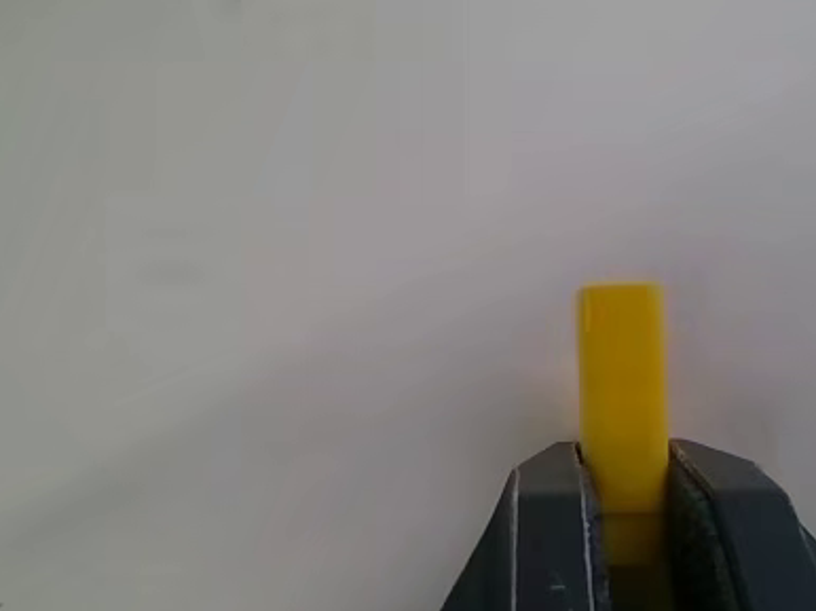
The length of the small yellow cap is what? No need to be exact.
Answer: 3 cm.
